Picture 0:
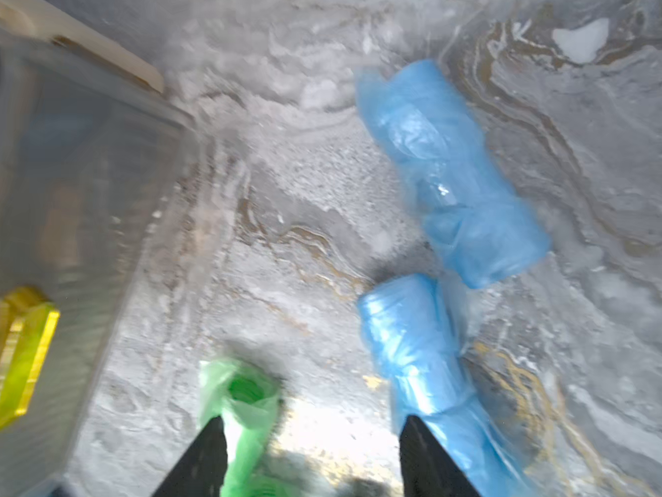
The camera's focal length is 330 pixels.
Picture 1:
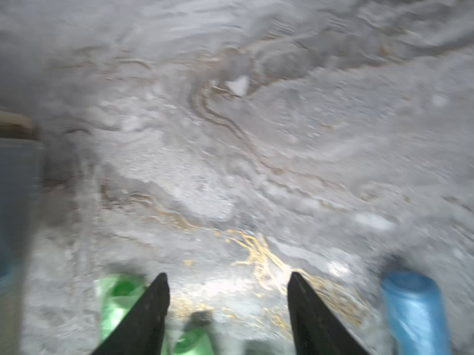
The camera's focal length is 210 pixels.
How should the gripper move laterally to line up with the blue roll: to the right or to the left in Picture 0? right
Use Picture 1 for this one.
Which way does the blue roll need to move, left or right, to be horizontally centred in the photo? left
